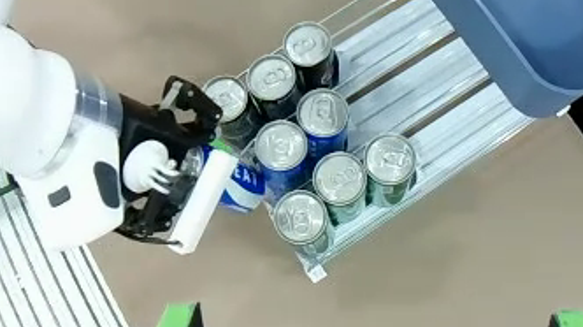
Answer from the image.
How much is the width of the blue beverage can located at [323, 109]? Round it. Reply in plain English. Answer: The blue beverage can located at [323, 109] has a width of 5 cm.
